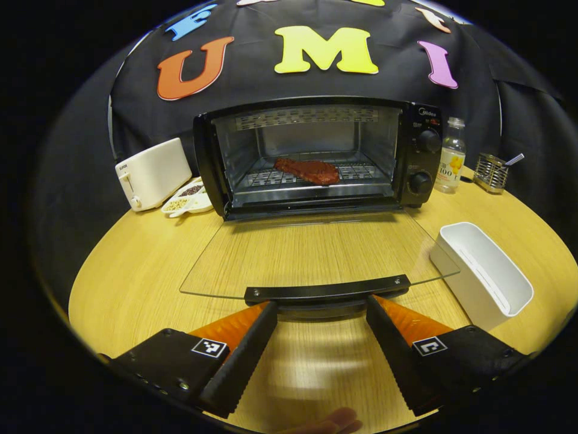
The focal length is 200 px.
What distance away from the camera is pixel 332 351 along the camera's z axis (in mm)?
122

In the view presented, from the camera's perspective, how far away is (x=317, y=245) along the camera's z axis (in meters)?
0.24

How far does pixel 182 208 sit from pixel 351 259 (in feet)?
1.06

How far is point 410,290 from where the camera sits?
0.16 meters

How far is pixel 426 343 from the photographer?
5.1 cm

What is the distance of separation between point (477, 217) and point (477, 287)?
21.5 centimetres

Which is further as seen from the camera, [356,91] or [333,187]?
[356,91]

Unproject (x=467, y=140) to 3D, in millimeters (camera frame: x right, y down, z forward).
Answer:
(660, -354, 437)

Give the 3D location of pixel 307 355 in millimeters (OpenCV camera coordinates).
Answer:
(9, 133, 122)

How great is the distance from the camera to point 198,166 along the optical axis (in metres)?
0.24

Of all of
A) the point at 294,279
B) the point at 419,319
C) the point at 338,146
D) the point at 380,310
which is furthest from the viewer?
the point at 338,146

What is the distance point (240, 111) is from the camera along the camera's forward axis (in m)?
0.19

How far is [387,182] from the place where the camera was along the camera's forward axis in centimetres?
25.0

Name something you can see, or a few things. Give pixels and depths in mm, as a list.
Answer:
- door handle [327, 292]: 138 mm
- oven [313, 154]: 429 mm

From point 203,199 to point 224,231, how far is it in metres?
0.13

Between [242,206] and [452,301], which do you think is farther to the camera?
[242,206]

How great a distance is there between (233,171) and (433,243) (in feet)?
1.03

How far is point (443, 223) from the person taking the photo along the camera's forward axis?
0.741 feet
